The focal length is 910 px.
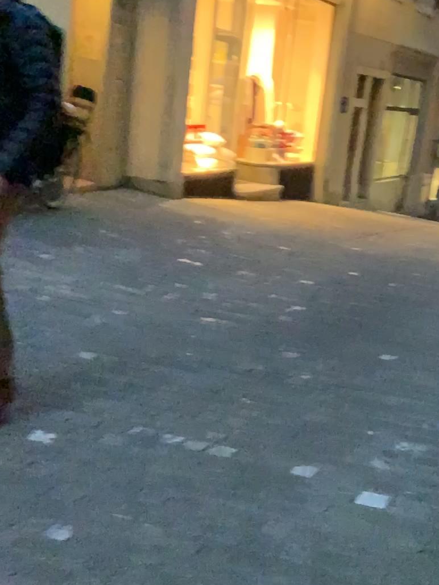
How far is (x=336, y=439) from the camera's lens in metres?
3.41

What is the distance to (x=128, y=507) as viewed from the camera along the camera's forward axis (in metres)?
2.74

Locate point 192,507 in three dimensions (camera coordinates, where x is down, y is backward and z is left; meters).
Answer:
(0.66, -2.78, 0.08)

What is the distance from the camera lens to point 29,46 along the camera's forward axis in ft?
10.2

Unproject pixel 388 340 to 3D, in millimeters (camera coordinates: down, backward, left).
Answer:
(265, -4913, -923)

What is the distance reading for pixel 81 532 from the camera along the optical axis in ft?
8.41

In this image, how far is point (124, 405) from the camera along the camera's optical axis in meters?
3.60

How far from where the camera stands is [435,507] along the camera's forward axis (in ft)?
9.46

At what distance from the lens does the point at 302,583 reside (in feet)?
7.79

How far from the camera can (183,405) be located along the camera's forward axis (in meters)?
3.65

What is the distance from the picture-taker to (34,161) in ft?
10.5
